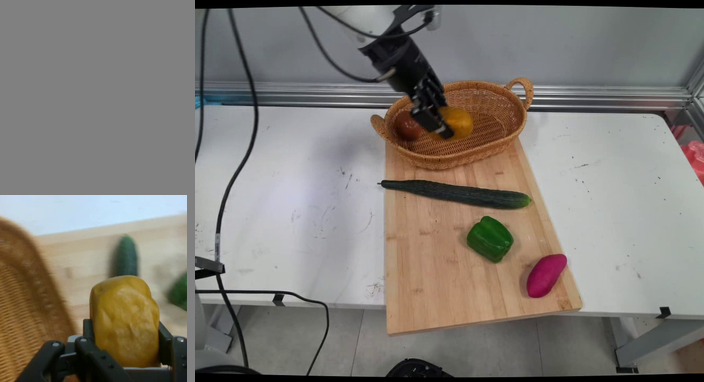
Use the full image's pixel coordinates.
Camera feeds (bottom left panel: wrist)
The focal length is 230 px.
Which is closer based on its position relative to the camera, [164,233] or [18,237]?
[18,237]

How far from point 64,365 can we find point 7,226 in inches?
11.56

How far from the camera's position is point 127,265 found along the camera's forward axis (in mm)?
391

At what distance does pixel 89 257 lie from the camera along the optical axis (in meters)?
0.418

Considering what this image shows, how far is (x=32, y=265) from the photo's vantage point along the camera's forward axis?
37.1cm

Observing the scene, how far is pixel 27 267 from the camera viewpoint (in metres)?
0.380

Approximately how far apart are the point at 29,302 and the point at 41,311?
1.07 inches

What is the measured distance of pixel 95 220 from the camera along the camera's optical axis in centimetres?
43.9

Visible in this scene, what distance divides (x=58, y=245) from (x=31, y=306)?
0.397ft

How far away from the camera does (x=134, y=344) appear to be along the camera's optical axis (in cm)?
14.4

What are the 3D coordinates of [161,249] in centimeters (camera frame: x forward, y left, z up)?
(42.3, -12.0, 6.8)

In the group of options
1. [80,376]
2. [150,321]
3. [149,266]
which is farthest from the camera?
[149,266]

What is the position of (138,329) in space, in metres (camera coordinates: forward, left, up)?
(0.146, -0.027, -0.025)

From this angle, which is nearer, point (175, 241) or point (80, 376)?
point (80, 376)

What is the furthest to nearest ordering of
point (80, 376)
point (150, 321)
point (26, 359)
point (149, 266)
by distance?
1. point (149, 266)
2. point (26, 359)
3. point (150, 321)
4. point (80, 376)

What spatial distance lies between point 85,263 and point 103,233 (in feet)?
0.221

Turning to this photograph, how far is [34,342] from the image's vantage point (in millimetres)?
361

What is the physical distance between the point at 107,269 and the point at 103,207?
0.409 ft

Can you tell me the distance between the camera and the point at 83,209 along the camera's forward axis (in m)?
0.445

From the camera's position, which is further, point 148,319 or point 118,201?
point 118,201

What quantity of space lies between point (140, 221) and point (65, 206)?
0.143 meters

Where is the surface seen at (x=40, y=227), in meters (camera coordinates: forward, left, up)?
(0.430, 0.097, 0.112)

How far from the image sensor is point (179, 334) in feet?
1.259
